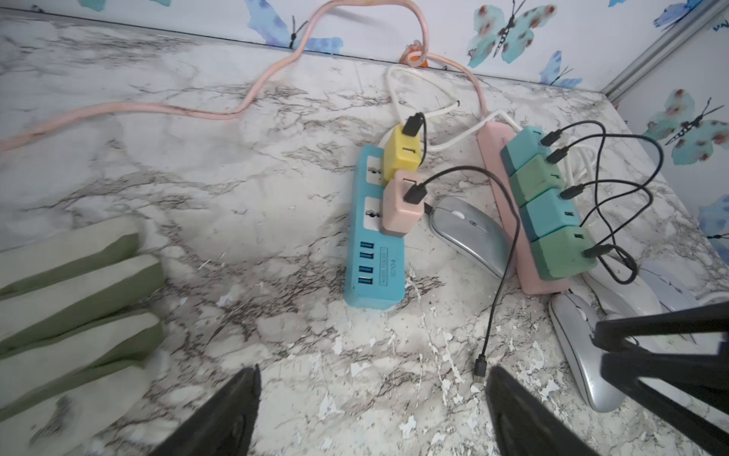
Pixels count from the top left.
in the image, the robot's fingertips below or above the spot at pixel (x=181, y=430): Above.
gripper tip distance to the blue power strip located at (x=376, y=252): 5.6 inches.
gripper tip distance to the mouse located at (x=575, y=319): 11.5 inches.
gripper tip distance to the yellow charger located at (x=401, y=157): 6.9 inches.
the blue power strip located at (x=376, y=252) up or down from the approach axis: Down.
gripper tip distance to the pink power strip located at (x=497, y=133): 14.5 inches.
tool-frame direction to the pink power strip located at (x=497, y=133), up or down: Up.
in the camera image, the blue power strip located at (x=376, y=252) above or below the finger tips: Above.
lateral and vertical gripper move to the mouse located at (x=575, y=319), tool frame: 8.9 inches to the right, then 4.6 inches down.
